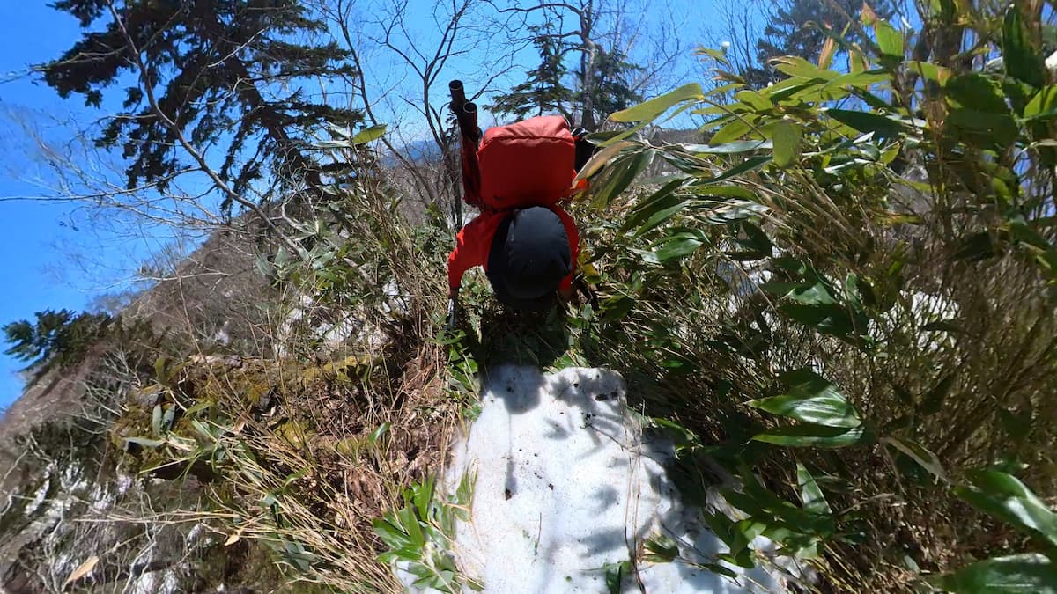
Find the depth of the red jacket. Use a full sentence. -> The camera sees the red jacket at a depth of 1.80 m.
If I'm looking through this camera, how far away is the hiker @ (x=520, y=213)? Use a full sentence. -> The estimated depth of the hiker @ (x=520, y=213) from the camera is 1.72 m.
For this image, determine the depth of the red backpack. Use a full sentence. -> From the look of it, the red backpack is 1.65 m from the camera.
